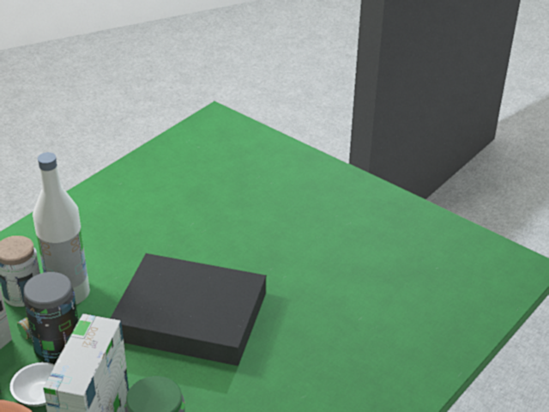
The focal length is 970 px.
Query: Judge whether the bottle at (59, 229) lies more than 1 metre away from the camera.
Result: yes
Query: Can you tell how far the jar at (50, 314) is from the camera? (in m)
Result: 1.56
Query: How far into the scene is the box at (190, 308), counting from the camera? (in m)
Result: 1.68
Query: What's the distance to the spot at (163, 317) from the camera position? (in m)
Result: 1.66
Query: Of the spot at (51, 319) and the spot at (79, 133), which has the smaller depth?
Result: spot at (51, 319)
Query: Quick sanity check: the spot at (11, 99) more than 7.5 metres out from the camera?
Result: no
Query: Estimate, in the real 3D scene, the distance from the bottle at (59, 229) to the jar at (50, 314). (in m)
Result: 0.15
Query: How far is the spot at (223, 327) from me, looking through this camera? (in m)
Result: 1.65
